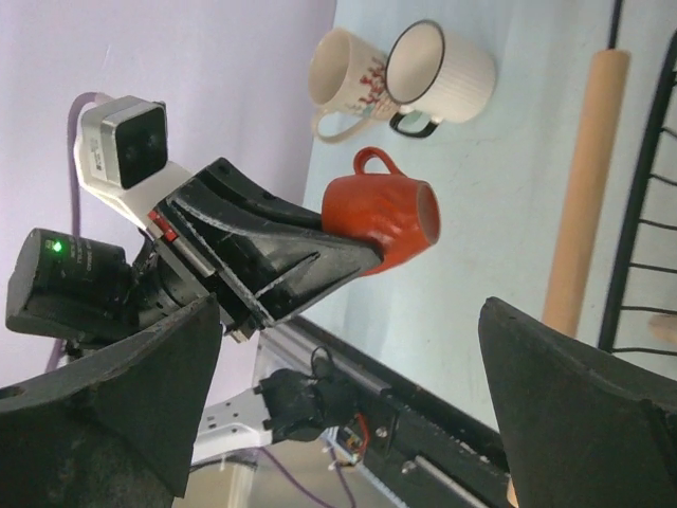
Input: Of point (651, 228) and point (361, 54), which is a longer way from the camera?
Output: Point (361, 54).
Input: Need the farther of point (239, 469) and point (68, 228) from the camera.
Output: The more distant is point (239, 469).
Input: farther from camera: point (28, 435) or point (268, 200)?
Output: My answer is point (268, 200).
Input: what is distance of point (257, 347) to the camera
Give it in centimeters.
Output: It's roughly 93.4 centimeters from the lens.
